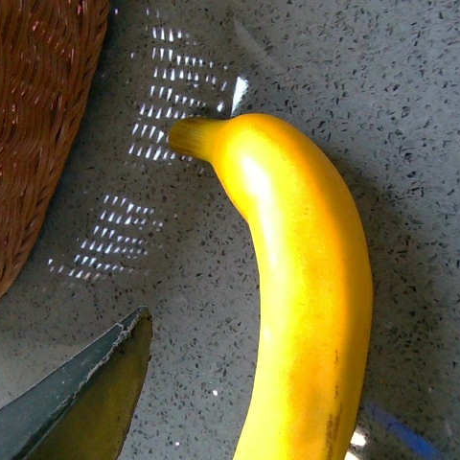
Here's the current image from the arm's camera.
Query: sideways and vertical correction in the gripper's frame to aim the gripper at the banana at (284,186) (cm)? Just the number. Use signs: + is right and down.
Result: (-0.6, -2.2)
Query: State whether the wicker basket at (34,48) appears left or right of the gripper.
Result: left
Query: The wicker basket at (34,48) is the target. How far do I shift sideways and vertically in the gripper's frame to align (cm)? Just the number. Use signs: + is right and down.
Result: (-10.1, -5.9)
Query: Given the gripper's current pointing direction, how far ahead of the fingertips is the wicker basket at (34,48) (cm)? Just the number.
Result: 8.3
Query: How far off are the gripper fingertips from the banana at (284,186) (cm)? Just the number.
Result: 4.4
